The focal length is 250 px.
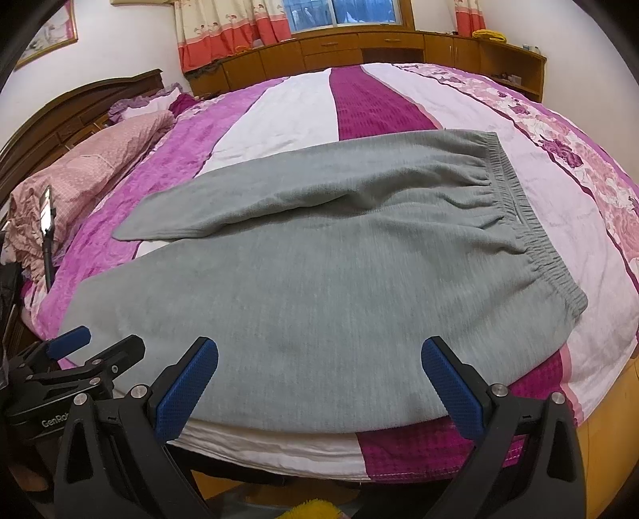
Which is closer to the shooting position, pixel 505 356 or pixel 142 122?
pixel 505 356

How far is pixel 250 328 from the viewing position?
7.03 inches

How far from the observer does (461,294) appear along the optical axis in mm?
160

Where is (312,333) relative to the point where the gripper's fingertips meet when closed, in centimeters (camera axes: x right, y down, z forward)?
(-0.6, 0.9, 3.9)

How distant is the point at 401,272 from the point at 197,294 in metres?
0.180

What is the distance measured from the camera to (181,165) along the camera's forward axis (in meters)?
0.475

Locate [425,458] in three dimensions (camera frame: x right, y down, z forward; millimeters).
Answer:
(69, 123, 112)

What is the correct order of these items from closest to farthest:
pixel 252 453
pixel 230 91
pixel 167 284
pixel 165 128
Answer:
pixel 252 453
pixel 167 284
pixel 165 128
pixel 230 91

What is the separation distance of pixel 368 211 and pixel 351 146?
5.96 inches

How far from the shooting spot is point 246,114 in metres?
0.622

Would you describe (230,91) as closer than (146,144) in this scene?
No

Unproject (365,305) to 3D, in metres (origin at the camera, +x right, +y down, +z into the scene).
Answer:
(0.033, 0.027, 0.173)

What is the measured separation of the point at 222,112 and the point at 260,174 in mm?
705

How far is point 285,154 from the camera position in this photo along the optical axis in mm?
356

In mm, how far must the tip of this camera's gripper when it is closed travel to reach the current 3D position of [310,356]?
37

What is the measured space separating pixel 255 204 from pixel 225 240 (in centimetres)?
5.0

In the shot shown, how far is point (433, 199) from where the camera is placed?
0.714 ft

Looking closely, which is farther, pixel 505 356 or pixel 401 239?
pixel 401 239

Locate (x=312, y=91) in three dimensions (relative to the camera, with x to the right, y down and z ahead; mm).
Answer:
(-21, -595, 670)

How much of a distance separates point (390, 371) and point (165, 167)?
65.8 cm

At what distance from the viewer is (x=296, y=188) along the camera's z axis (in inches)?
8.93

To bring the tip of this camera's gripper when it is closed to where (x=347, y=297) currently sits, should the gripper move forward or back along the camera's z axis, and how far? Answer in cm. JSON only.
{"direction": "forward", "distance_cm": 5.0}

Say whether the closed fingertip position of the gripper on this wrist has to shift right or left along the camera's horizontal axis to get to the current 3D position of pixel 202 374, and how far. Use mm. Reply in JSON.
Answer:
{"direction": "left", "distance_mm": 50}

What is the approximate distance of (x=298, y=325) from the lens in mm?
173

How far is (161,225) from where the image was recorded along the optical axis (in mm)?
307

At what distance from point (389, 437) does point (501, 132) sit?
0.486 metres

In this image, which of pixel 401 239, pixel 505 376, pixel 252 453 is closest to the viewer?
pixel 505 376
